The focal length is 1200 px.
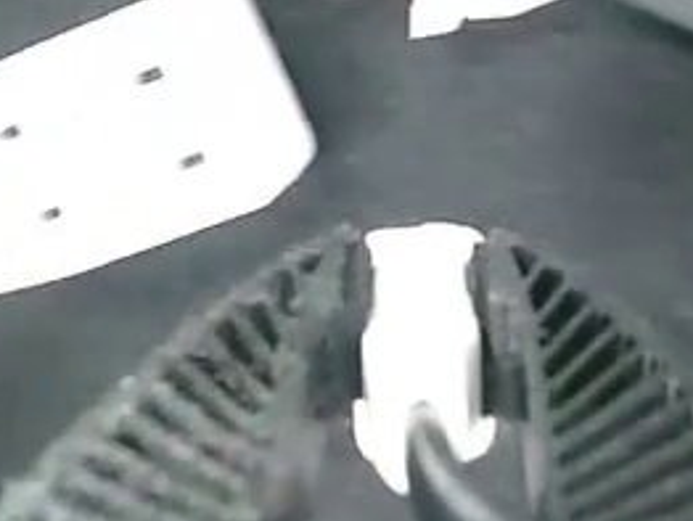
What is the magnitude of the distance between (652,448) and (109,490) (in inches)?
1.64

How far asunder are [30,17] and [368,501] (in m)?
0.087

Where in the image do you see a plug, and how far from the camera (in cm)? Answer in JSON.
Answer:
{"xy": [416, 334], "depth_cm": 12.2}

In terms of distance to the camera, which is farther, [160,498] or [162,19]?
[162,19]

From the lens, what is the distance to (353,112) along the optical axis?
0.169 m

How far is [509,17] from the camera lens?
0.525 feet

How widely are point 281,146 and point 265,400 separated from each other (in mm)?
67

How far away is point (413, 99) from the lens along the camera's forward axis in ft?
0.546

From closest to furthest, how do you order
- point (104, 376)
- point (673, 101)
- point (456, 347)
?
point (456, 347) < point (673, 101) < point (104, 376)

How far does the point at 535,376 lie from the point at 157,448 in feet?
0.108

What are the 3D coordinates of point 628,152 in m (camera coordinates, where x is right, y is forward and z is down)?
(0.039, 0.163, -0.015)

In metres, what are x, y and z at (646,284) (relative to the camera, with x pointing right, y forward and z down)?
(0.042, 0.168, 0.004)

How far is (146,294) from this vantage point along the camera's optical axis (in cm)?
18.4

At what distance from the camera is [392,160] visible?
17.0cm

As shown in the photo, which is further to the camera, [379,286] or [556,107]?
[556,107]

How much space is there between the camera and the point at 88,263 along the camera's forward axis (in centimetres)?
17.6

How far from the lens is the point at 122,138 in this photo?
0.168 meters

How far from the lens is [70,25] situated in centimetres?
17.3
